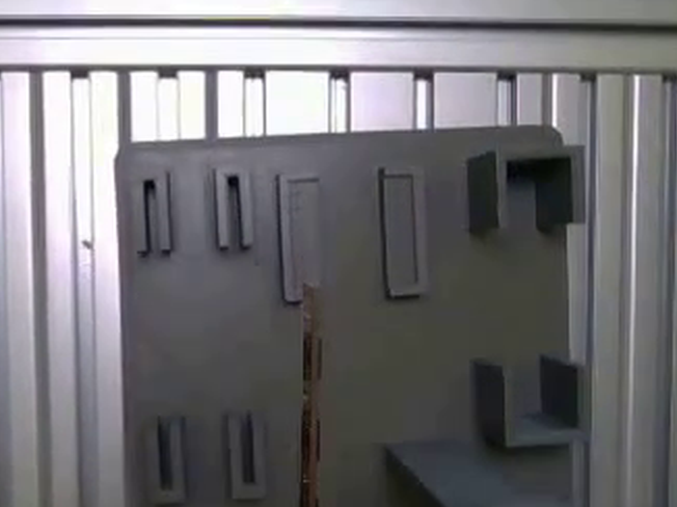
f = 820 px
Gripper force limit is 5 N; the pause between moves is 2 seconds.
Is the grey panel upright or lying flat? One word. Upright
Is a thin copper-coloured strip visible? Yes, it is.
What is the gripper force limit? 5 N
Give me the range from the camera to point column 192, row 82. I need it in centimetres. Answer in JSON. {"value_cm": 37.2}
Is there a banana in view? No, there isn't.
Camera-to-point column 416, row 239 range (centimetres)? Answer in JSON. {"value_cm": 37.3}
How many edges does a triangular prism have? Nine edges
Along the viewing direction, how far away is the holder plate at column 198, row 341 (centimetres)? Answer in JSON. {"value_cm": 36.4}
How far is point column 563, row 140 from me, looking through this camera (centimetres)? Answer in JSON. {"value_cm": 40.3}
